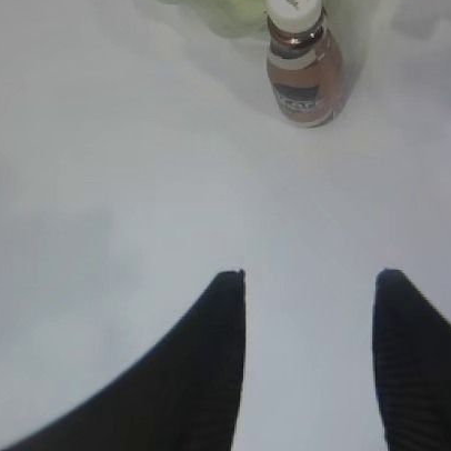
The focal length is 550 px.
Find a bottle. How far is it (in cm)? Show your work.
Location: (303, 51)
Opposite edges: (266, 61), (333, 39)
Span in the image = √((333 − 266)² + (61 − 39)²) = 71 px
Actual span ≈ 4.8 cm
Distance from the camera = focal length × actual span / span in the image = 550 × 4.8 / 71 = 37.2 cm
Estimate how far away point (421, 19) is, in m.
0.48
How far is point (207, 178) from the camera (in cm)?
46.3
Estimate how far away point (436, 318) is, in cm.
9.7
